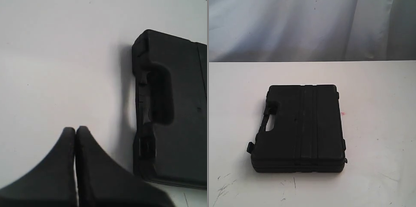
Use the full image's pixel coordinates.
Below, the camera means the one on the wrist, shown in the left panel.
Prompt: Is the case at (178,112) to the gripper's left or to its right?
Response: Right.

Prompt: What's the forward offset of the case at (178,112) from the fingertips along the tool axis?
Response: 21.4 cm.

